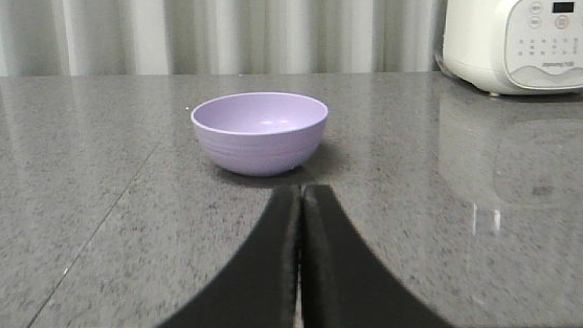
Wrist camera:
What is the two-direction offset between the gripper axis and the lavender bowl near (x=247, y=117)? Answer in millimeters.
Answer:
58 millimeters left and 154 millimeters down.
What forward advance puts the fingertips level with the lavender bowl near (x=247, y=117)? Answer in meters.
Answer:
0.408 meters.
